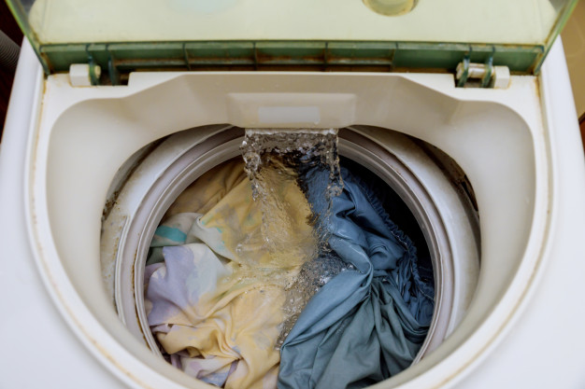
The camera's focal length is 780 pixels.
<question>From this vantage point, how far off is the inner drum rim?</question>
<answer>It's about 89.8 centimetres away.</answer>
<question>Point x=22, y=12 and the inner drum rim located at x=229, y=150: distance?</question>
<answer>I'd say 28.2 centimetres.</answer>
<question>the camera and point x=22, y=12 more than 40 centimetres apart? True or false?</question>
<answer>true</answer>
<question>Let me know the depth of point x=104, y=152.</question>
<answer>It's 75.3 centimetres away.</answer>
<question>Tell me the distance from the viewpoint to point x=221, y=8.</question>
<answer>Somewhere near 74.2 centimetres.</answer>
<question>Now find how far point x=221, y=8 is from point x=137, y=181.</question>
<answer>The distance is about 21.2 centimetres.</answer>
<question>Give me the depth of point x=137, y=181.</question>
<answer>Around 83.7 centimetres.</answer>
